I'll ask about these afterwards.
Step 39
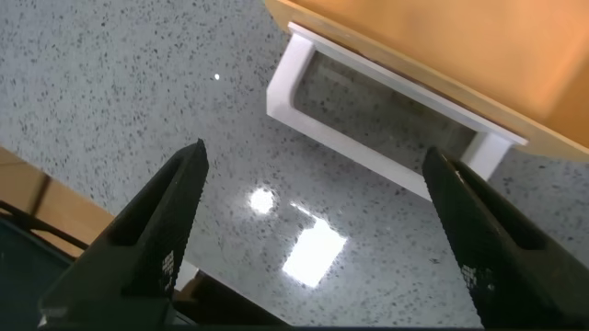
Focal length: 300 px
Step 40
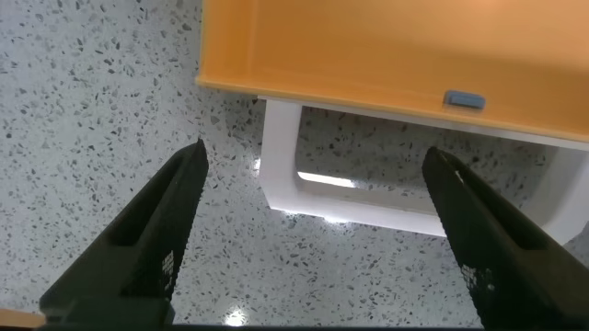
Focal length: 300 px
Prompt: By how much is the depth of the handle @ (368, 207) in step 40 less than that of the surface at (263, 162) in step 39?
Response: 9.8 cm.

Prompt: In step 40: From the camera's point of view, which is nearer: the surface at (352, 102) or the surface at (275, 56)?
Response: The surface at (352, 102).

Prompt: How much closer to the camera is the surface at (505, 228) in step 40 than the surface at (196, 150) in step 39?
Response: 3.1 cm.

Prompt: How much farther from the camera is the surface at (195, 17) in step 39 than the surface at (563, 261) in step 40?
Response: 15.7 cm.

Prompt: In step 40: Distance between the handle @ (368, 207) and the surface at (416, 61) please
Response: Approx. 7.4 cm.

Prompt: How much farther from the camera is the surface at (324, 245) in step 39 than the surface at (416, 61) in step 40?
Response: 9.2 cm.

